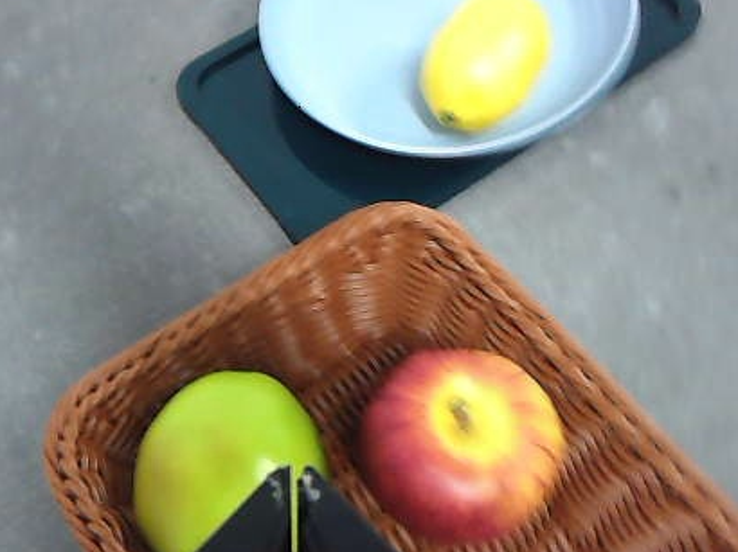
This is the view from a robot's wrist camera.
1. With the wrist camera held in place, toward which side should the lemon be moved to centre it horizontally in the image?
left
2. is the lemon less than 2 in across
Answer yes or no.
No
